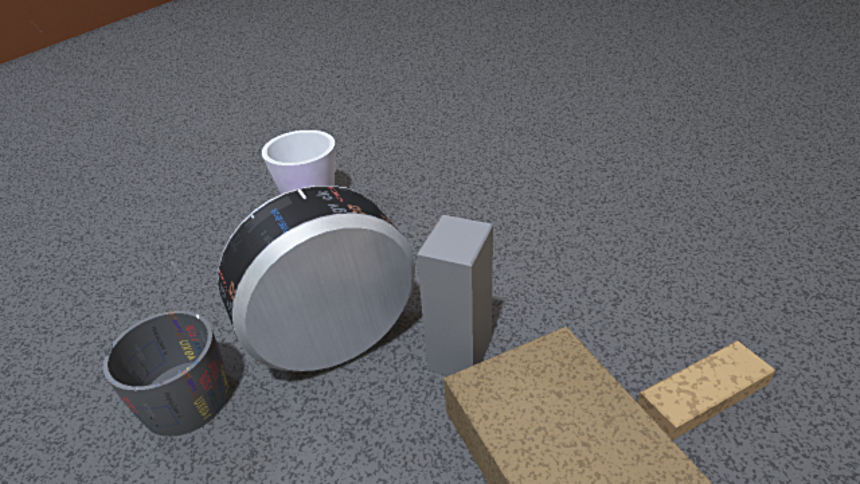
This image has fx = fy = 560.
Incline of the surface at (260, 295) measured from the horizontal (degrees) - 89°
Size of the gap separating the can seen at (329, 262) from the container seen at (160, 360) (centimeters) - 0.9cm
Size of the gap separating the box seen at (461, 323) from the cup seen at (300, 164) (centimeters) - 13.1cm
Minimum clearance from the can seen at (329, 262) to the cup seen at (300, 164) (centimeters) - 9.0cm
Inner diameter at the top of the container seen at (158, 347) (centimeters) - 4.1cm
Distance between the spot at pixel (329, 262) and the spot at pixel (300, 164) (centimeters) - 13.0cm
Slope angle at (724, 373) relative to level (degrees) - 0°
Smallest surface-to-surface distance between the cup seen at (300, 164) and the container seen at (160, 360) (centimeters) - 12.0cm
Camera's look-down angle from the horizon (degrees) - 38°
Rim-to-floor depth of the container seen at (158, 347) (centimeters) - 3.2cm
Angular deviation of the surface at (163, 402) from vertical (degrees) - 2°
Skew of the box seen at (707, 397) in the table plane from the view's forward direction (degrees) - 65°
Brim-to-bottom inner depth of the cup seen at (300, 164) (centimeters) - 3.5cm
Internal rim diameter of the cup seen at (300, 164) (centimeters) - 4.1cm
